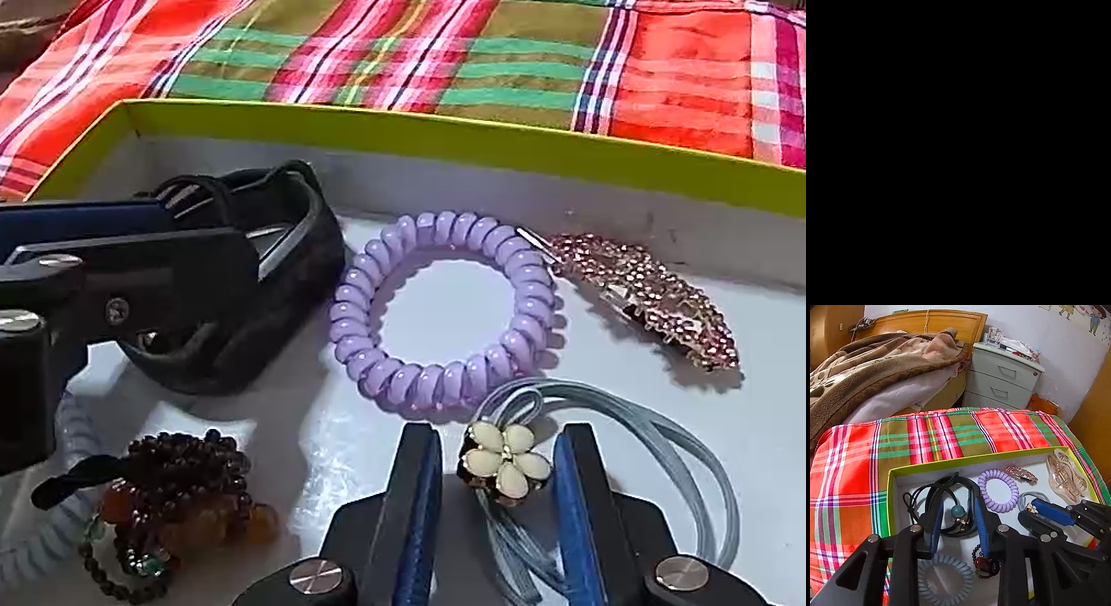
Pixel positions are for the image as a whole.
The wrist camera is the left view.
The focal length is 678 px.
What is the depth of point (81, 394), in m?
0.148
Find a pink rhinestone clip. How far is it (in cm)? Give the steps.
Position in the image: (652, 304)
Endpoints: (552, 234), (738, 351)
Size in the image = sqrt((738 - 552)^2 + (351 - 234)^2) = 220 px
Real size: about 5.1 cm
Depth = focal length * real size / size in the image = 678 * 5.1 / 220 = 15.7 cm
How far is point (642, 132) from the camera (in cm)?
18.5
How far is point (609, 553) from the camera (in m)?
0.082
